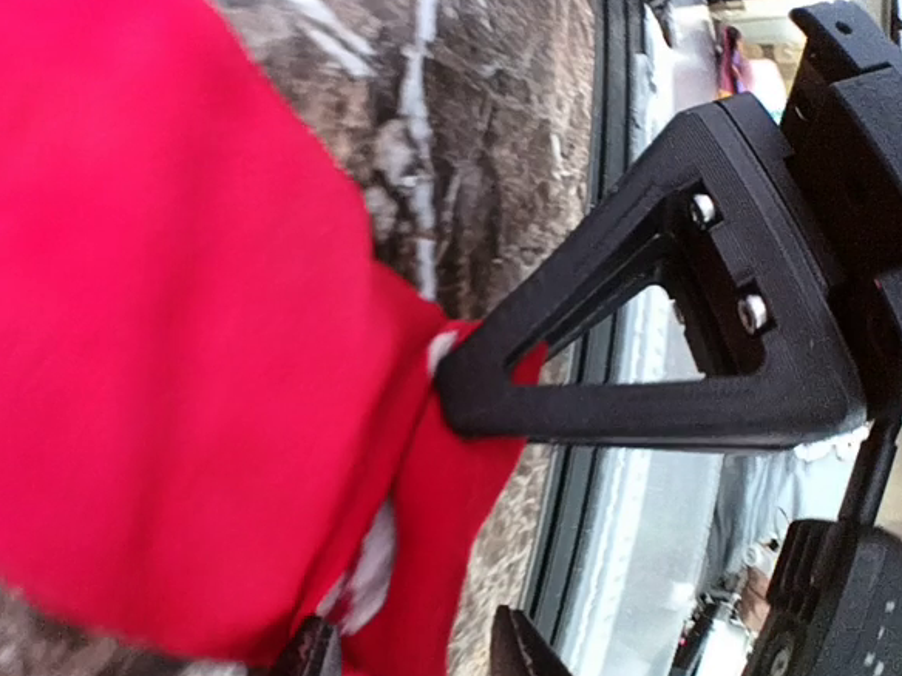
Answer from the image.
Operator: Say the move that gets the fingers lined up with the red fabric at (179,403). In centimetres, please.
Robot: 3.3 cm to the left, 5.0 cm up
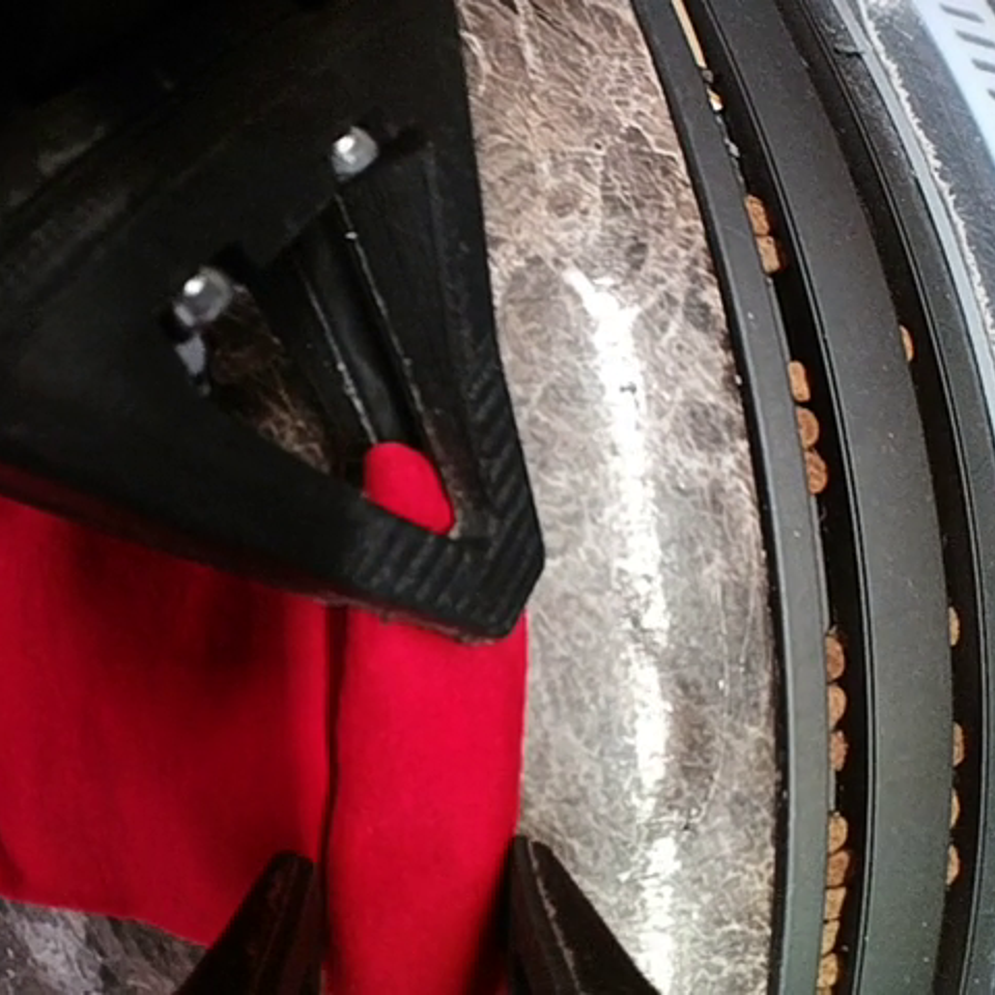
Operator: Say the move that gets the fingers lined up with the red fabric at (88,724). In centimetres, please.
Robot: 5.4 cm to the left, 0.6 cm up
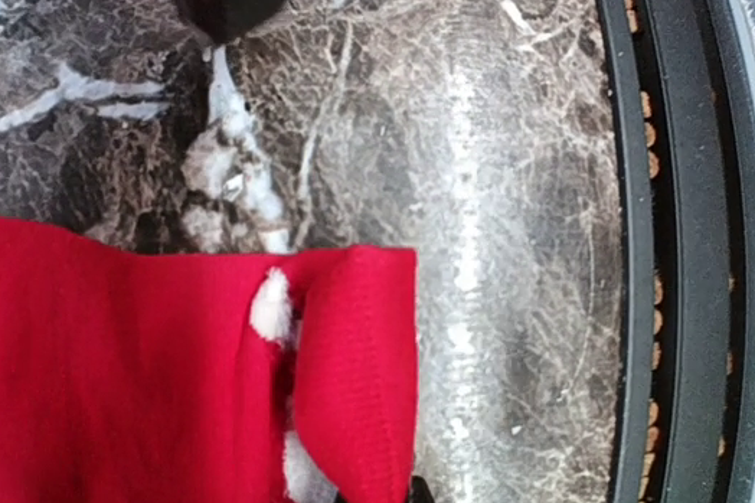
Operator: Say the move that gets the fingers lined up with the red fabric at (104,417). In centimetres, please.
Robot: 5.8 cm to the left, 1.4 cm up
